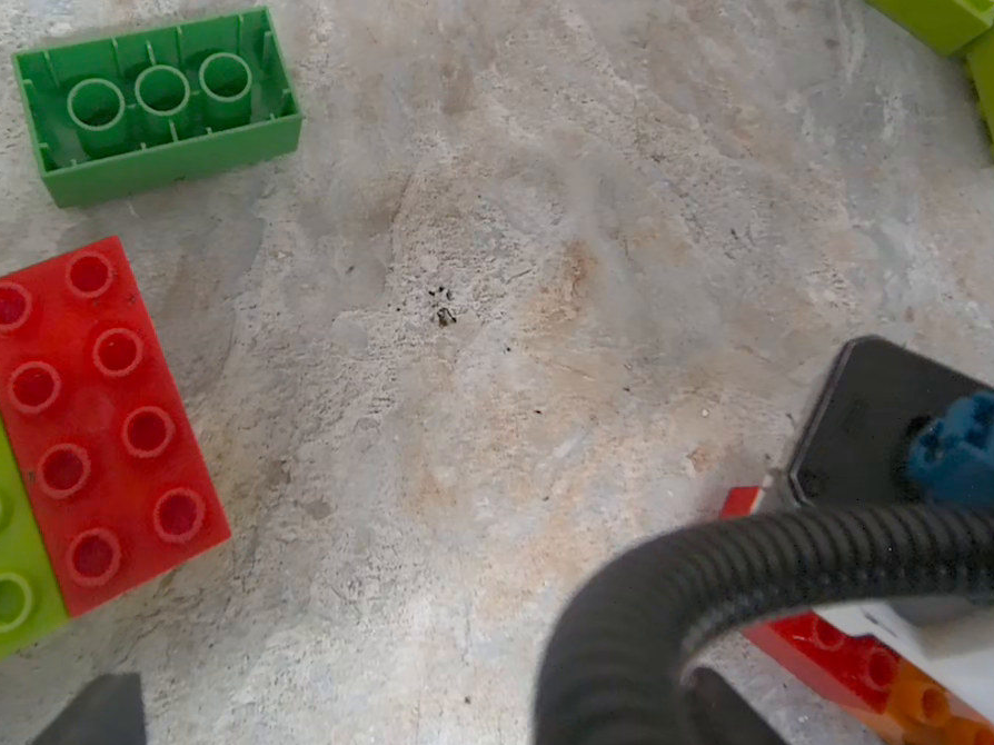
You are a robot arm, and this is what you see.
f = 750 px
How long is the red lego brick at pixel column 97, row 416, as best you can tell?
6 centimeters
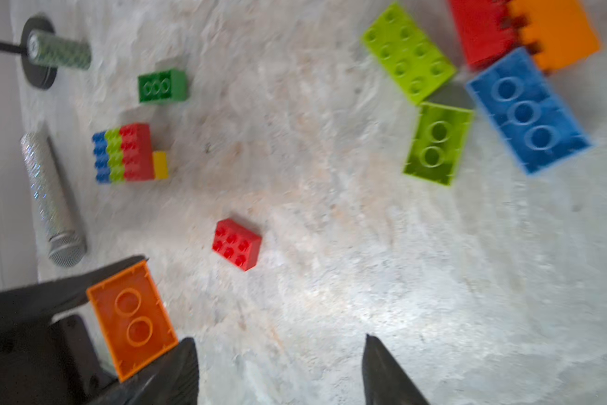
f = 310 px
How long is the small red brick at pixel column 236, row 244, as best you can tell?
5 centimeters
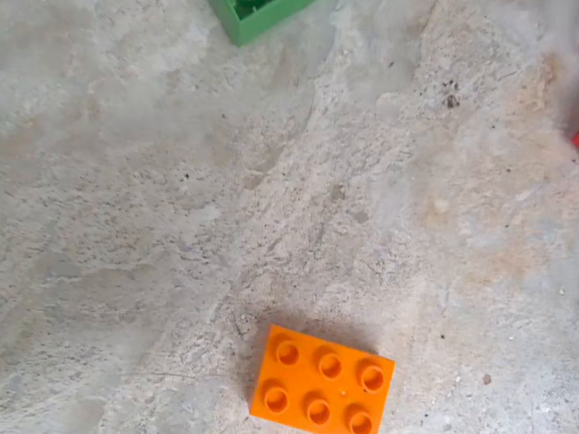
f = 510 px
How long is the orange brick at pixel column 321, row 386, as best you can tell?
5 centimeters
